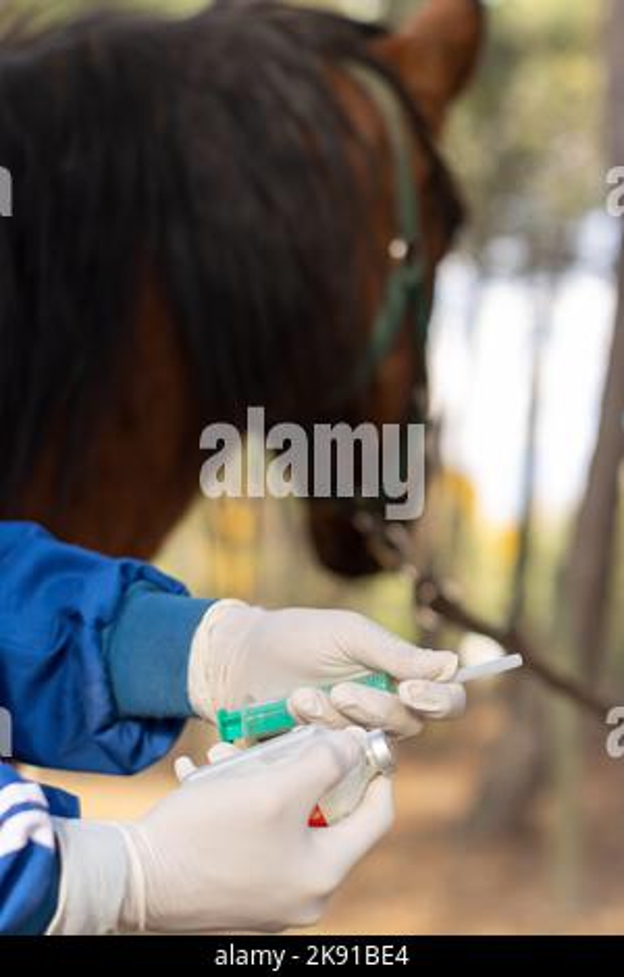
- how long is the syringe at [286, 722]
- Approx. 0.6 feet
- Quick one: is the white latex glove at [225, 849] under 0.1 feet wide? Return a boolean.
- False
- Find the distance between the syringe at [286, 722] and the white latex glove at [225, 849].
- Approx. 0.4 feet
